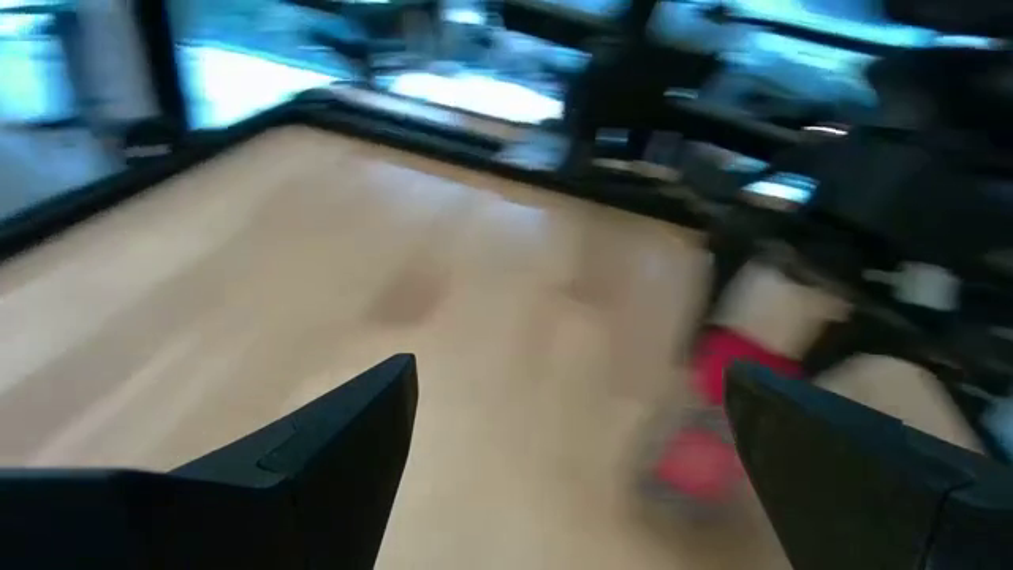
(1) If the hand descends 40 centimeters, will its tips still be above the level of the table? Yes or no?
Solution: no
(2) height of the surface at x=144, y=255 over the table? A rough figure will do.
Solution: approx. 0 centimeters
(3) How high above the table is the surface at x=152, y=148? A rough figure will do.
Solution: approx. 2 centimeters
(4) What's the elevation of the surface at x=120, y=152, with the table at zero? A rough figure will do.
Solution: approx. 2 centimeters
